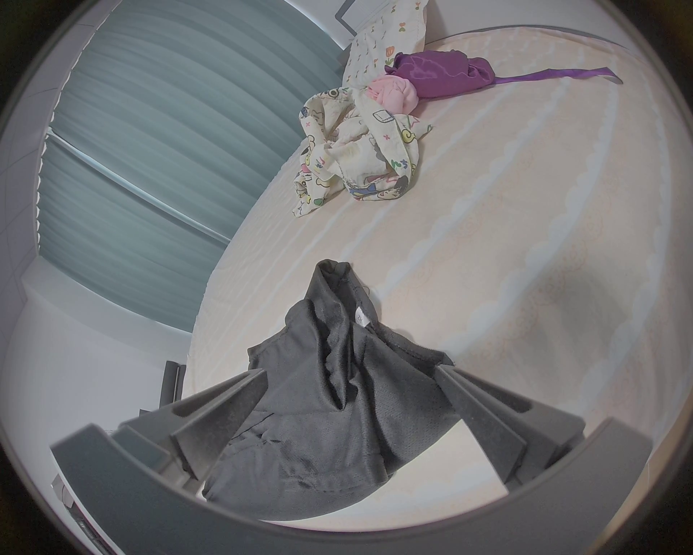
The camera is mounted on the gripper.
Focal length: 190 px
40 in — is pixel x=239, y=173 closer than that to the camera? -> no
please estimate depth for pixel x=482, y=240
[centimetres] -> 12.0 cm
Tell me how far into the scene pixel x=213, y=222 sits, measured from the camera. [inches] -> 53.8 in
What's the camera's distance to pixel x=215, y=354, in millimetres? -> 457 mm
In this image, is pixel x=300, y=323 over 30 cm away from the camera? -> no
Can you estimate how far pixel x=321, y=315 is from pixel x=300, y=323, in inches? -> 1.2 in
